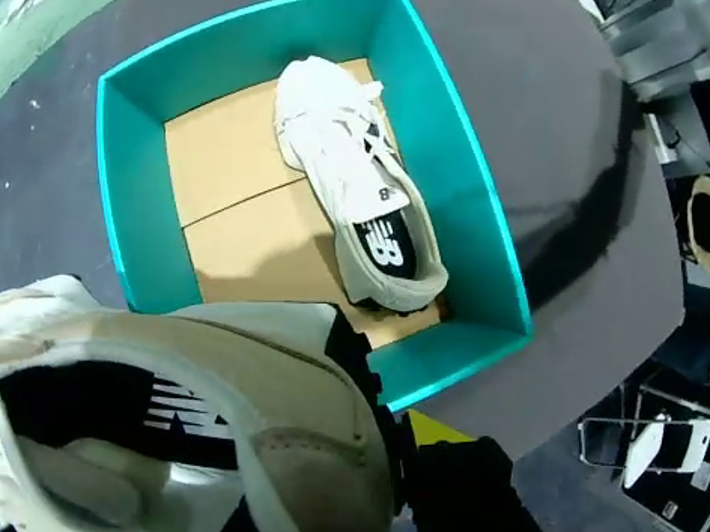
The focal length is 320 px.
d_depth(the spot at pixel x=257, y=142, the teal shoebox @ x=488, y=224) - 4 inches
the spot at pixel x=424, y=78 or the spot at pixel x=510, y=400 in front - the spot at pixel x=424, y=78
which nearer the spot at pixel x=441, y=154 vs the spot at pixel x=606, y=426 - the spot at pixel x=441, y=154
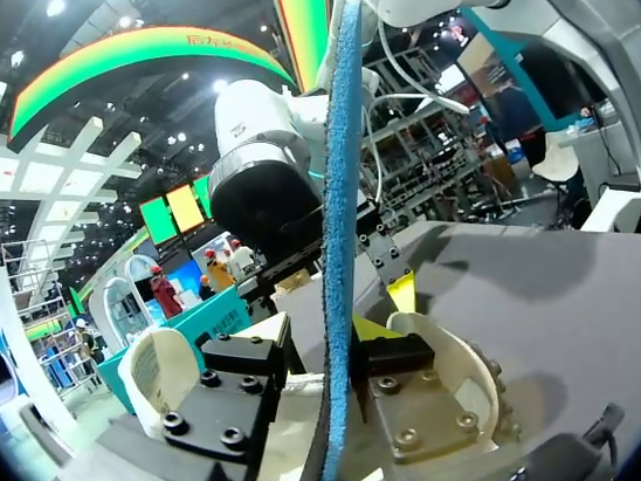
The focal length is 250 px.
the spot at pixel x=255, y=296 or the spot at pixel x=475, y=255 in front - the spot at pixel x=255, y=296
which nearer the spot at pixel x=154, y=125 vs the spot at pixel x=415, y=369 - the spot at pixel x=415, y=369
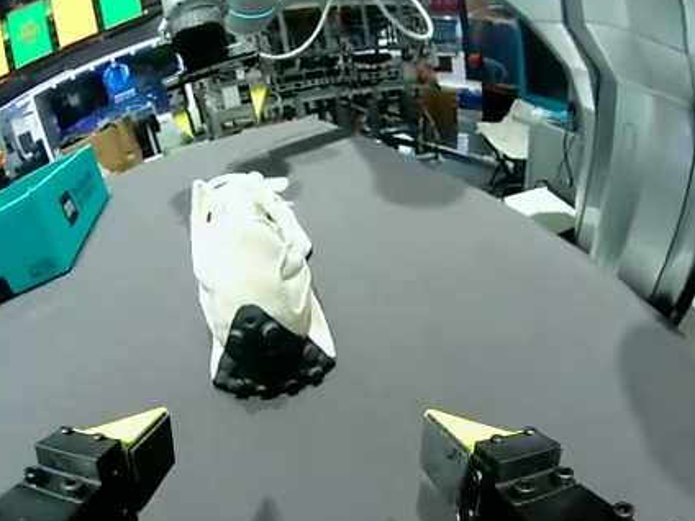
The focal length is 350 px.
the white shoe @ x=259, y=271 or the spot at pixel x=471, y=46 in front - the white shoe @ x=259, y=271
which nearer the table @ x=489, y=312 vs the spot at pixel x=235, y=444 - the spot at pixel x=235, y=444
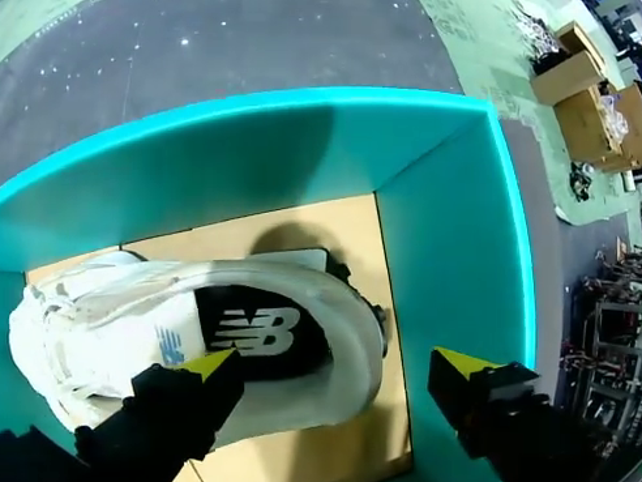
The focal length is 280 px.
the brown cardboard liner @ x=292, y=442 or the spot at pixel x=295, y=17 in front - the brown cardboard liner @ x=292, y=442
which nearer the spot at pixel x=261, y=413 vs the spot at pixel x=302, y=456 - the spot at pixel x=261, y=413
